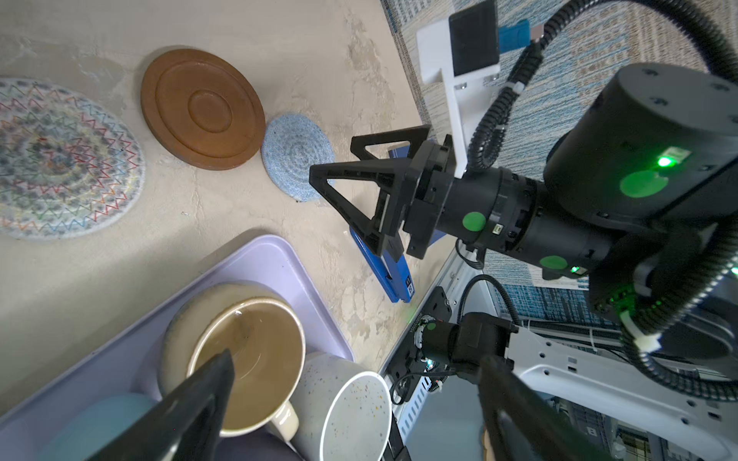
1. Along the image's horizontal axis, which side of the beige mug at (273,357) do the jaws fall on?
right
2. In which horizontal direction in the image must the wooden coaster at (201,104) be moved to line up with the gripper?
right
3. From the camera's view, to reach the speckled white cup, which way must the wooden coaster at (201,104) travel horizontally?
right
